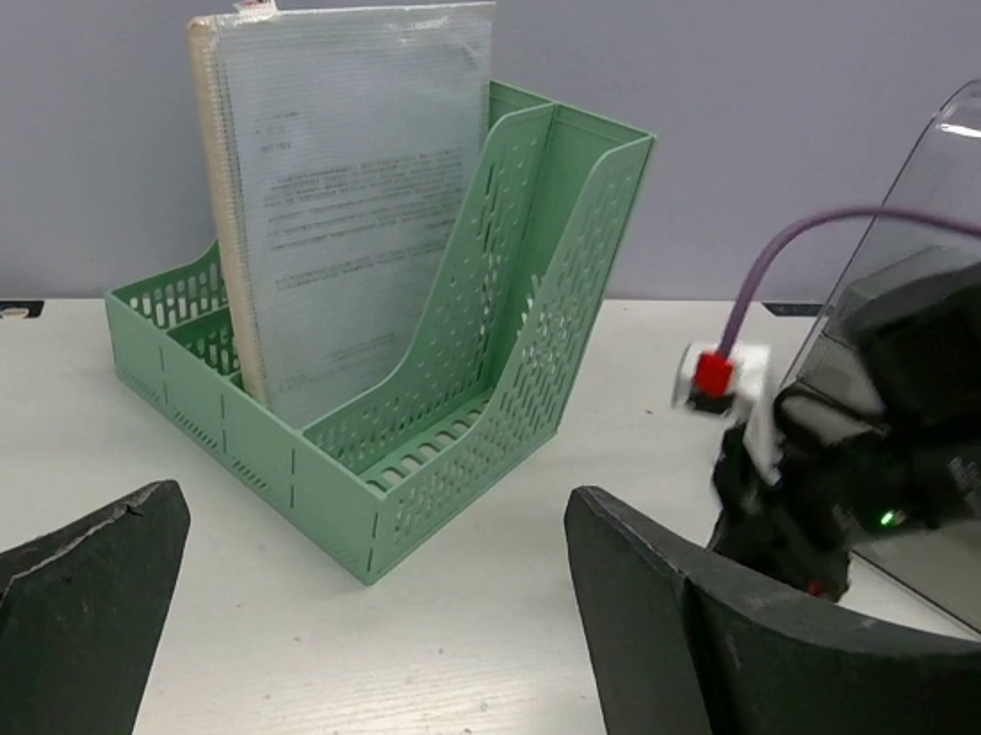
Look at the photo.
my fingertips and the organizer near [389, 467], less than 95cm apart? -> Yes.
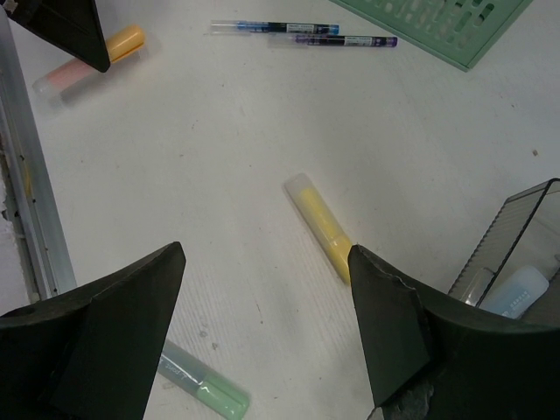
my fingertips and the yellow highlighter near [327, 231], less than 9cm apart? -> No.
